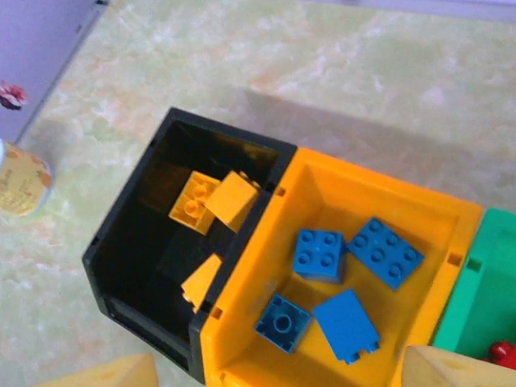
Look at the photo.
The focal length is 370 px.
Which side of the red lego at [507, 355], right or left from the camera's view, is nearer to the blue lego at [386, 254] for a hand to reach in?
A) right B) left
B

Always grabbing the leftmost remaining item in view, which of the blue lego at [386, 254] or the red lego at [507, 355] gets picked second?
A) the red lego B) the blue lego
A

